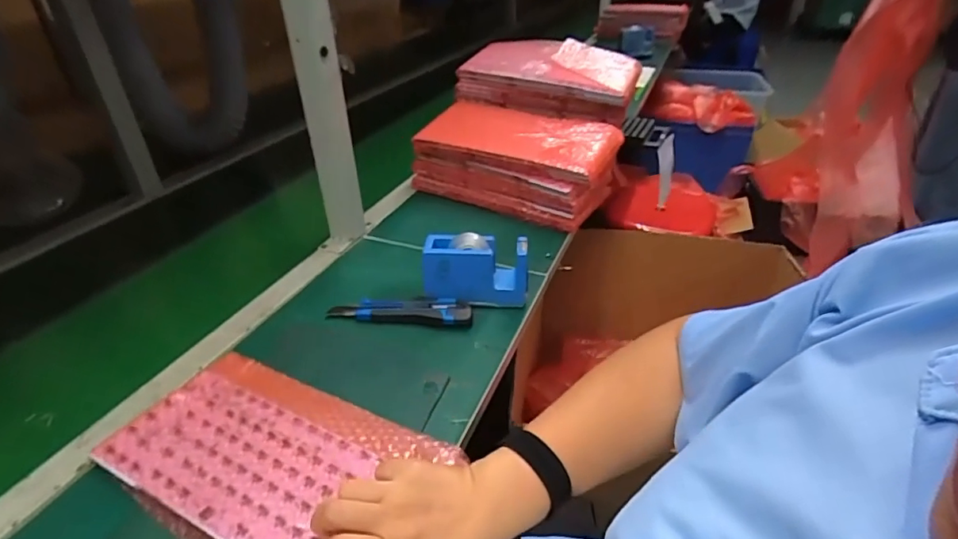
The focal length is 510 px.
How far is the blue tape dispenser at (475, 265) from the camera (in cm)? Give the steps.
Edges: (422, 270), (527, 270)
Actual size ≈ 13.2 cm
Apparent size = 527 - 422 = 105 px
Depth = focal length · actual size / apparent size = 510 · 13.2 / 105 = 64.1 cm
